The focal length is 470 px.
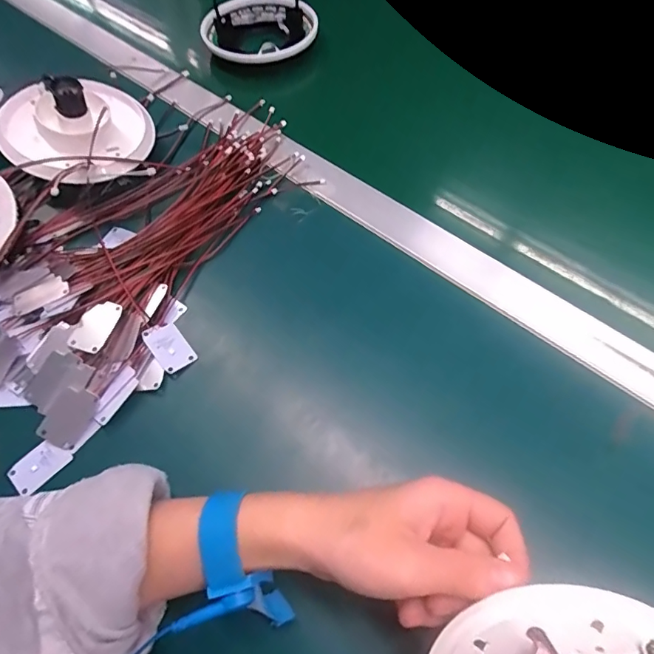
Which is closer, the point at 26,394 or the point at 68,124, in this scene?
the point at 26,394

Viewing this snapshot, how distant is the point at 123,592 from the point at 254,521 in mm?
65

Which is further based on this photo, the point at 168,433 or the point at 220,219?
the point at 220,219

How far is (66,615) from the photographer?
0.695ft

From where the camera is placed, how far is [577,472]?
341 millimetres

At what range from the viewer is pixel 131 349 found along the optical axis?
340 millimetres

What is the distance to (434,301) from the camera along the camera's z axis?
38.2 cm

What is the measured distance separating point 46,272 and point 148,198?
106mm

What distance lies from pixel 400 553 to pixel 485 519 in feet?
0.16

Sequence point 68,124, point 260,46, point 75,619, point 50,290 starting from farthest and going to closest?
point 260,46 > point 68,124 > point 50,290 > point 75,619

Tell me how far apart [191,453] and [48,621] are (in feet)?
0.39

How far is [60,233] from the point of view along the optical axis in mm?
407

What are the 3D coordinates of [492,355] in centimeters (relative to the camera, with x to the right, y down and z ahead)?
(12.9, 2.2, 36.1)

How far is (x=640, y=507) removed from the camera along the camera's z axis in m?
0.33

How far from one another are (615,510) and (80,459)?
14.66 inches

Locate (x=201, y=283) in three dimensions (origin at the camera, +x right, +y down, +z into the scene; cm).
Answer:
(-10.3, -3.6, 38.3)

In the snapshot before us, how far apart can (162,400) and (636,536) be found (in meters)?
0.34

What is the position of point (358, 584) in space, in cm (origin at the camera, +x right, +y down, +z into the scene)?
(1.4, 11.3, 20.7)

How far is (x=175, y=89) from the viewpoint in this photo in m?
0.51

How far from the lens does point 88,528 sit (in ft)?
0.73

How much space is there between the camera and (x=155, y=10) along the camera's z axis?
4.179ft

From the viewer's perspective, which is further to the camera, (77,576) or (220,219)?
(220,219)

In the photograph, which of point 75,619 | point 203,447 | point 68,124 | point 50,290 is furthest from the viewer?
point 68,124
